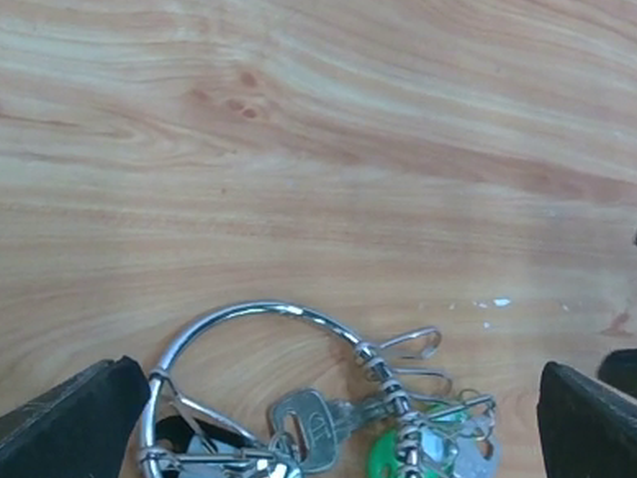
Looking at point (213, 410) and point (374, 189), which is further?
point (374, 189)

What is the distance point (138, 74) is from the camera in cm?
20.9

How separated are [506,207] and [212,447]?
158 millimetres

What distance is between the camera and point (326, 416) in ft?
0.697

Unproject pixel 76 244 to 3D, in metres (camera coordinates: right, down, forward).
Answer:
(-0.063, 0.002, 0.187)

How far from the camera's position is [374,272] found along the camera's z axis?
9.39 inches

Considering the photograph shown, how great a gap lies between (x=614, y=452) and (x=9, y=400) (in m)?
0.135

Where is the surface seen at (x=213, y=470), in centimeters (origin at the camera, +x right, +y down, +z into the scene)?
(-2.8, 6.2, 18.5)

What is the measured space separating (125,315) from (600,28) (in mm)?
283

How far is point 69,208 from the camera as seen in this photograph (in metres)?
0.188

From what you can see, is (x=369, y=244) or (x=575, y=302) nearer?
(x=369, y=244)

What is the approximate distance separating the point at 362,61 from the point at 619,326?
0.164m

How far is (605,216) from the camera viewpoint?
0.321 metres

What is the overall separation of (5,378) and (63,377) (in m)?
0.013

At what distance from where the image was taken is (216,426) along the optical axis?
0.192 metres

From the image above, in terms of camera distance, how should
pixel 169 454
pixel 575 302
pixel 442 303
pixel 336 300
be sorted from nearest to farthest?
1. pixel 169 454
2. pixel 336 300
3. pixel 442 303
4. pixel 575 302

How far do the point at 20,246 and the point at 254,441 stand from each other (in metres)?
0.081

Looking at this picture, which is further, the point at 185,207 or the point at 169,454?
the point at 185,207

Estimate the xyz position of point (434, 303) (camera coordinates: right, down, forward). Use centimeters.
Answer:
(4.1, 2.3, 25.0)

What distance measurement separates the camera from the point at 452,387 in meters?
0.246

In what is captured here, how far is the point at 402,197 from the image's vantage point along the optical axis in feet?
0.832

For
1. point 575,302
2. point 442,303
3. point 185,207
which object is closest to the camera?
point 185,207

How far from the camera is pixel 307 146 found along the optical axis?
236 mm
